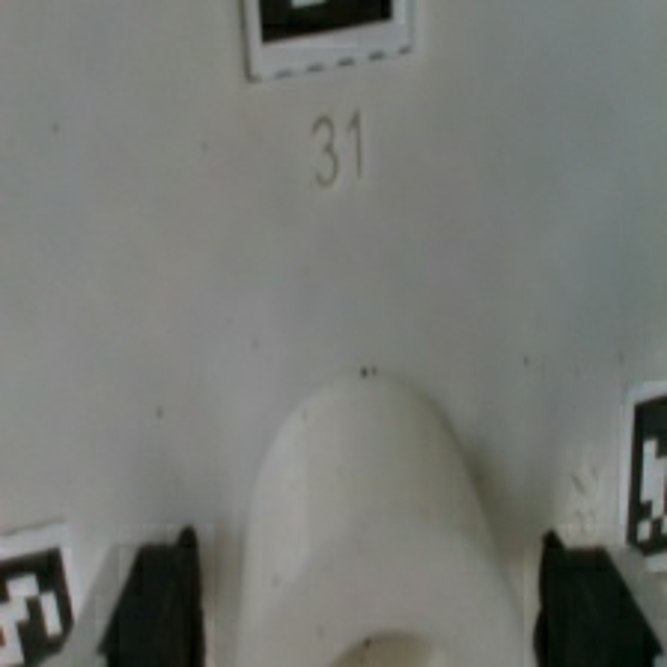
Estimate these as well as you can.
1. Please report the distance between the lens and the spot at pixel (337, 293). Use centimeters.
Approximately 8.2 cm.
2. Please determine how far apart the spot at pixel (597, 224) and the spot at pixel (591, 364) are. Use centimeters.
~1.6 cm
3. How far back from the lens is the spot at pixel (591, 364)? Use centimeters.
8.9 cm from the camera.
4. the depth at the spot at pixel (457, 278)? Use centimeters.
The camera is 8.4 cm from the spot at pixel (457, 278).
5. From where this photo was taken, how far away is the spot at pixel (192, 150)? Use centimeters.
It's about 7.6 cm away.
